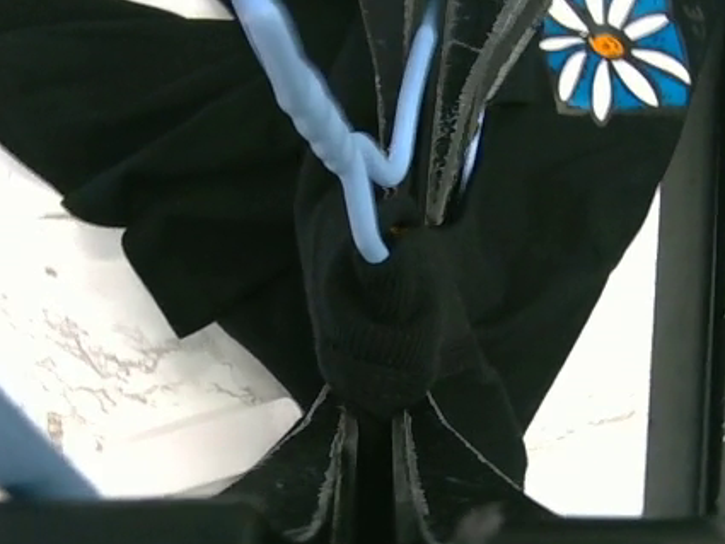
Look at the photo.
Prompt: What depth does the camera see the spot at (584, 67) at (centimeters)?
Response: 34.4

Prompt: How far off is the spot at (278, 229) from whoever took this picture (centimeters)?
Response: 34.3

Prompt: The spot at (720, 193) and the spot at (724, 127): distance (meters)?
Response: 0.037

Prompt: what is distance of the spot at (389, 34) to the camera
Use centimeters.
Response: 12.9

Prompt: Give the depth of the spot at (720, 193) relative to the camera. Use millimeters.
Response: 341

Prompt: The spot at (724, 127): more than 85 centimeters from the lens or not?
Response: No.

